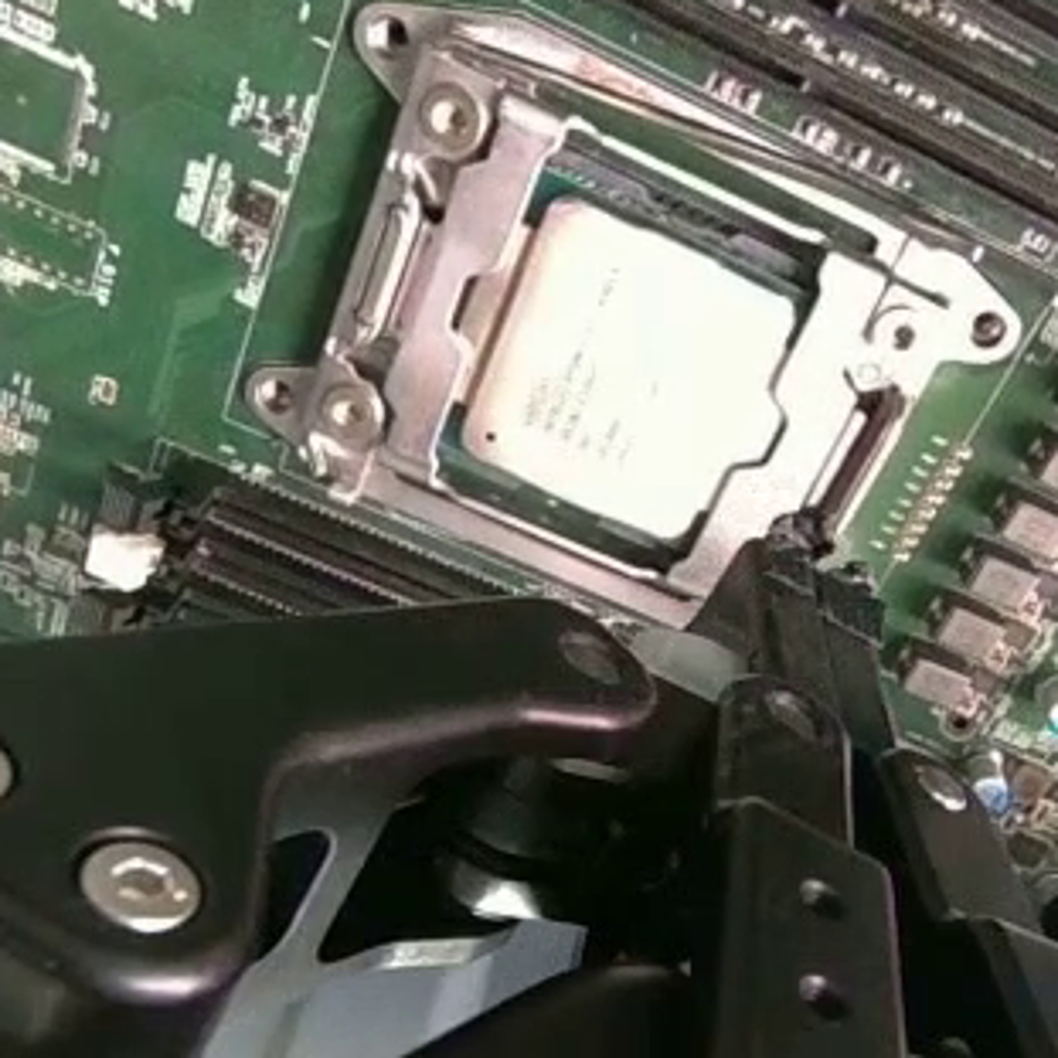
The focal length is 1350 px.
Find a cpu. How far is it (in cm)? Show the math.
Position in the image: (620, 362)
Endpoints: (500, 320), (769, 443)
Apparent span = √((769 - 500)² + (443 - 320)²) = 296 px
Physical span ≈ 4.3 cm
Distance from the camera = focal length · physical span / apparent span = 1350 · 4.3 / 296 = 19.6 cm
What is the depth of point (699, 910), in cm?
9.4
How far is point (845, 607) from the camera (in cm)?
15.3
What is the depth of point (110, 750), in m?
0.08
